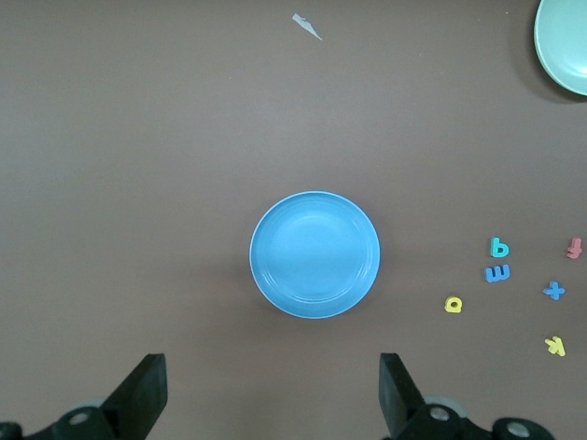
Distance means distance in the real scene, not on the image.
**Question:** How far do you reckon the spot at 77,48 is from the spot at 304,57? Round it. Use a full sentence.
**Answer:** Measured point to point, the spot at 77,48 and the spot at 304,57 are 0.34 m apart.

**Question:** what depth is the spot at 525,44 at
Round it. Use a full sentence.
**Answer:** The camera is separated from the spot at 525,44 by 0.53 m.

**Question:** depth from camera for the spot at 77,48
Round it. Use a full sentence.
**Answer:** Judging by eye, the spot at 77,48 is 0.54 m from the camera.

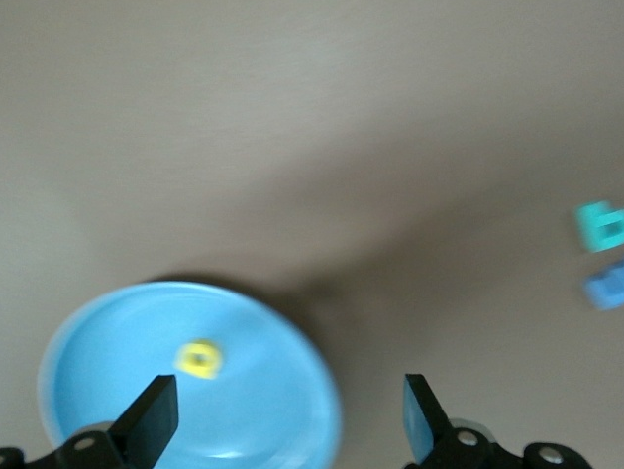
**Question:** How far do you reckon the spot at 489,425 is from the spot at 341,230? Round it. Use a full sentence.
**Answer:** Measured point to point, the spot at 489,425 and the spot at 341,230 are 0.18 m apart.

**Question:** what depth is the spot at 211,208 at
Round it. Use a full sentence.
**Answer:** The camera is separated from the spot at 211,208 by 0.24 m.

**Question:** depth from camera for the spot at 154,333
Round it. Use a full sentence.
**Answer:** Judging by eye, the spot at 154,333 is 0.26 m from the camera.

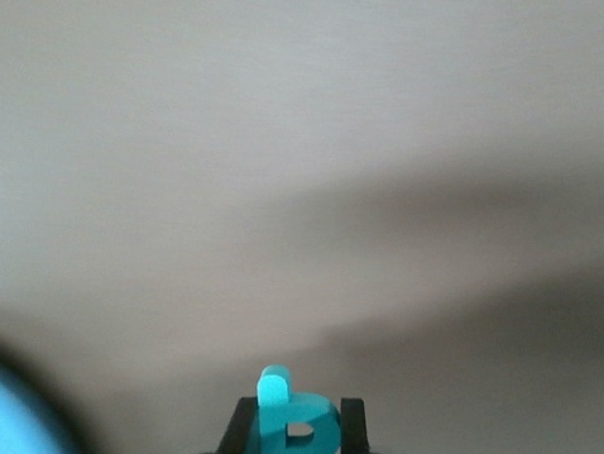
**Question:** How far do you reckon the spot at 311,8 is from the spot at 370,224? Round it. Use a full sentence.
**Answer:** Measured point to point, the spot at 311,8 and the spot at 370,224 are 0.09 m apart.

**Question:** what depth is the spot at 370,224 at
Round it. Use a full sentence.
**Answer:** The camera is separated from the spot at 370,224 by 0.20 m.

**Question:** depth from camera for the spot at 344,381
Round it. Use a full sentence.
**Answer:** Judging by eye, the spot at 344,381 is 0.22 m from the camera.

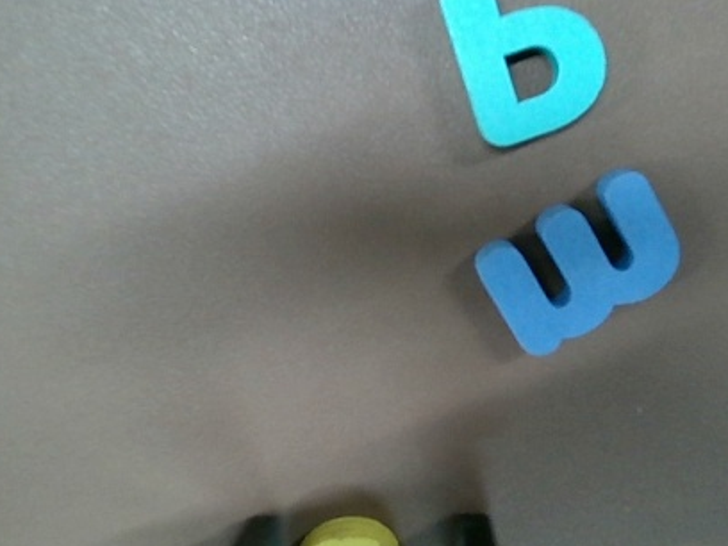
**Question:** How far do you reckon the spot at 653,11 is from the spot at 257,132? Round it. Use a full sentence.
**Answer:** Measured point to point, the spot at 653,11 and the spot at 257,132 are 0.08 m apart.

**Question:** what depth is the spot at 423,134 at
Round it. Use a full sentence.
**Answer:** The camera is separated from the spot at 423,134 by 0.13 m.

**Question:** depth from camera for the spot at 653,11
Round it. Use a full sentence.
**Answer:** Judging by eye, the spot at 653,11 is 0.13 m from the camera.

